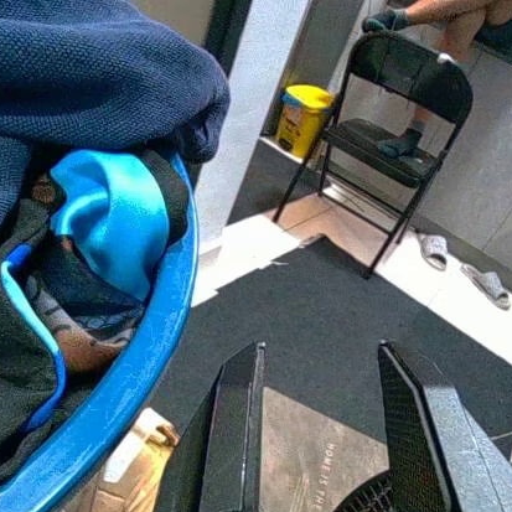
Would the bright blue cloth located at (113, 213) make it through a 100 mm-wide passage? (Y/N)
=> Y
